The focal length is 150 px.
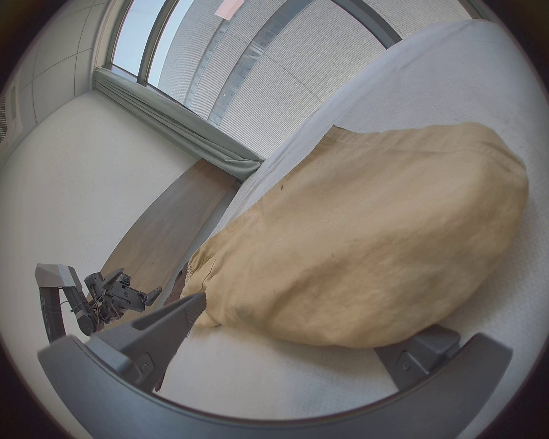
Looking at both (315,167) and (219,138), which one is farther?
(219,138)

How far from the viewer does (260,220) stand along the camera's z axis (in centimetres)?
21.9

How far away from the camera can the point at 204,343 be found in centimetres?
16.9

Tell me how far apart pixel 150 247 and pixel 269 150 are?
1121mm

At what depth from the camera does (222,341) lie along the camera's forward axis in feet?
0.467

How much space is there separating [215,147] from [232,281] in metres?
1.261

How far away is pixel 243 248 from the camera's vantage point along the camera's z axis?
0.189 metres

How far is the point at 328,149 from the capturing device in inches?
7.54

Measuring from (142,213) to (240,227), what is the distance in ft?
3.212

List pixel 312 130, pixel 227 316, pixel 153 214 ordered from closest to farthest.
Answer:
pixel 227 316 → pixel 312 130 → pixel 153 214

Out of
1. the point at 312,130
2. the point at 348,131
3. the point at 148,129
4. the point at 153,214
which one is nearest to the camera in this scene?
the point at 348,131

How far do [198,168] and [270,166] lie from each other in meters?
0.850

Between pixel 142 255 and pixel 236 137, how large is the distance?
112.6 centimetres

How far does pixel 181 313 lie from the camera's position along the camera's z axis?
0.063m

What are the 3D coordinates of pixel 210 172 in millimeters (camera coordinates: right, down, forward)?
(-560, -426, 1229)

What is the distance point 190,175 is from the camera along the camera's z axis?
3.642 feet

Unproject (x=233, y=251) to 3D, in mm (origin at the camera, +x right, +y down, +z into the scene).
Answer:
(-57, 46, 208)

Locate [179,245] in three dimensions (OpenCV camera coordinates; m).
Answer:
(-0.597, 0.167, 0.853)

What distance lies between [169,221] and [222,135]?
76.4cm

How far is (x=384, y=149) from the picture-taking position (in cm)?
9.6

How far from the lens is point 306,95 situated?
32.77 inches

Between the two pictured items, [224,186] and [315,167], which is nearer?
[315,167]

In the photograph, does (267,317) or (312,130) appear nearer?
(267,317)
